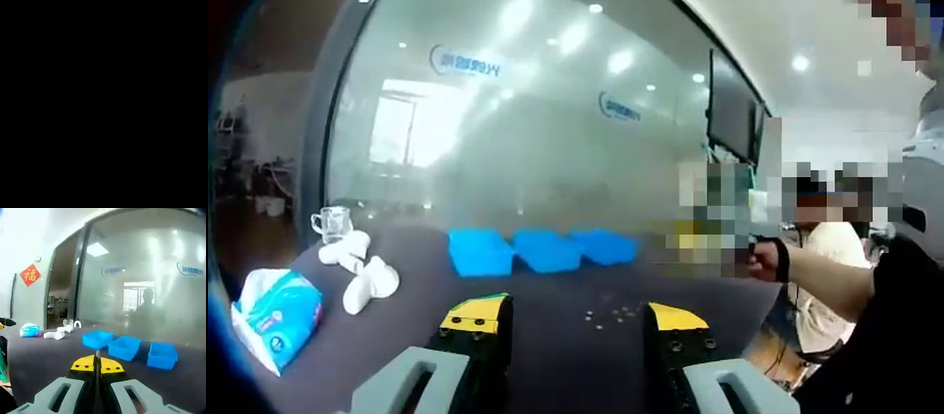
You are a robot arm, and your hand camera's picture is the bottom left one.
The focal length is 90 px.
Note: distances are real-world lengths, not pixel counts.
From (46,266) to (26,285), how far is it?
0.553m

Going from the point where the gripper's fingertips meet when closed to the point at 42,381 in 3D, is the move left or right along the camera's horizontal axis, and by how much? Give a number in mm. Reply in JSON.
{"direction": "left", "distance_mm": 163}

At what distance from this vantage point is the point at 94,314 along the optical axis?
32.65 inches

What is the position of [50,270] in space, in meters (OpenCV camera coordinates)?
(-1.040, -0.833, 1.464)

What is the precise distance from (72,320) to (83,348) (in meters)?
0.387

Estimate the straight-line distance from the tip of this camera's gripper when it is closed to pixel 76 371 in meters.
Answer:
0.068

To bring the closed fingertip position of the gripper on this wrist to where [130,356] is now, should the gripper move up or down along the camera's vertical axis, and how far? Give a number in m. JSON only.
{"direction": "down", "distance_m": 0.119}

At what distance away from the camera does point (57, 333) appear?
0.483 metres

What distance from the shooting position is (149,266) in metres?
0.545

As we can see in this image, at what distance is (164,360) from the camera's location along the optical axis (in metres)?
0.231

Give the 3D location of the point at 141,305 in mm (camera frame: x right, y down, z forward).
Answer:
(269, -42, 596)

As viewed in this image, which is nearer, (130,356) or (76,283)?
(130,356)

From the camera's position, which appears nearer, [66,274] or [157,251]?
[157,251]

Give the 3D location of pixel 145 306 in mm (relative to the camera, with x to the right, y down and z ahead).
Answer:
(292, -29, 580)

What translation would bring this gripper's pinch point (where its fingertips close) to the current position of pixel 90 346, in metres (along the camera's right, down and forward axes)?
(-0.069, 0.119, 0.303)

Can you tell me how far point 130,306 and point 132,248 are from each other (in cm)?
49.5

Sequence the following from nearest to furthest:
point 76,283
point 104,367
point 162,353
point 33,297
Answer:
point 104,367 < point 162,353 < point 76,283 < point 33,297

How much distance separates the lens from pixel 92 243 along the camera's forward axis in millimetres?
846

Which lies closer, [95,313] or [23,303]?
[95,313]

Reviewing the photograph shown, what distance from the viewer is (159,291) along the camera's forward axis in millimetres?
520

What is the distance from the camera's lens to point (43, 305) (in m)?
1.461

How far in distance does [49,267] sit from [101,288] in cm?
141.2

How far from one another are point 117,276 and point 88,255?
0.475 metres

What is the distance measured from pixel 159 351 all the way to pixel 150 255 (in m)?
0.658

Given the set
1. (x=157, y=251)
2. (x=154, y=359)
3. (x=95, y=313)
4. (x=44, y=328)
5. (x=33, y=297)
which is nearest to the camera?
(x=154, y=359)

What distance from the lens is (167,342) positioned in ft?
1.573

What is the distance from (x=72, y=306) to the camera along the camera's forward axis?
0.932 metres
